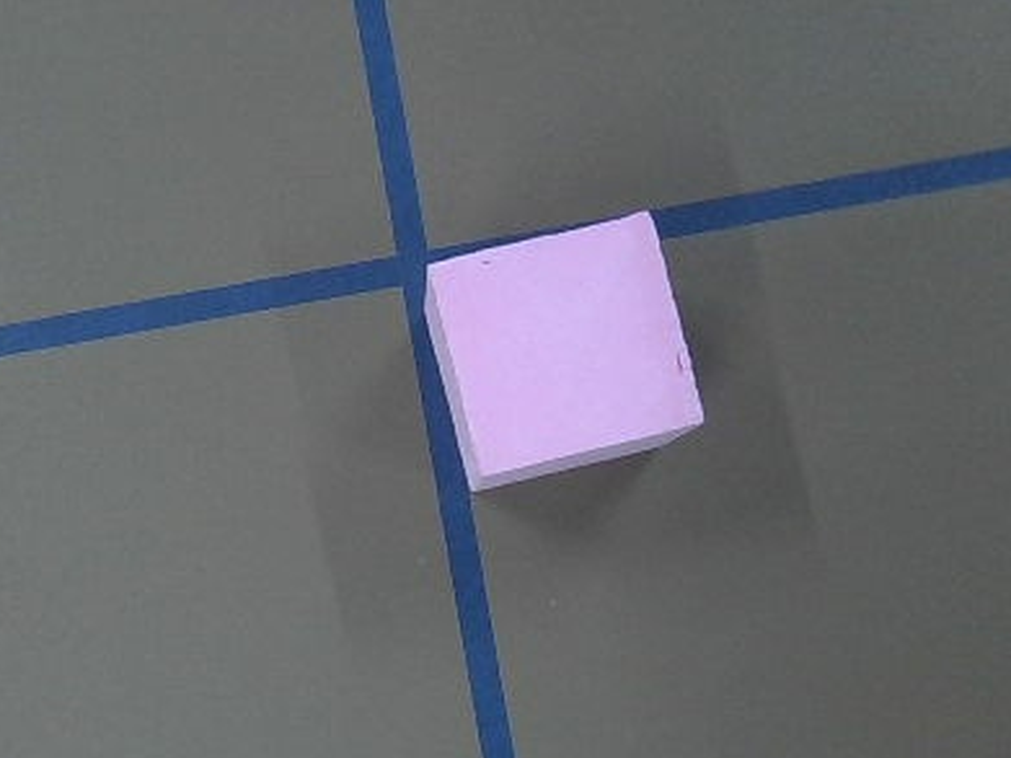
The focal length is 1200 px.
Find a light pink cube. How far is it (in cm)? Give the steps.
Position in the image: (559, 353)
Endpoints: (443, 380), (682, 320)
Apparent span = sqrt((682 - 443)**2 + (380 - 320)**2) = 246 px
Physical span ~ 6.6 cm
Distance from the camera = focal length * physical span / apparent span = 1200 * 6.6 / 246 = 32.2 cm
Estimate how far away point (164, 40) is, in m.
0.397
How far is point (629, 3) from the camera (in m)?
0.390
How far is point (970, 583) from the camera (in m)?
0.378
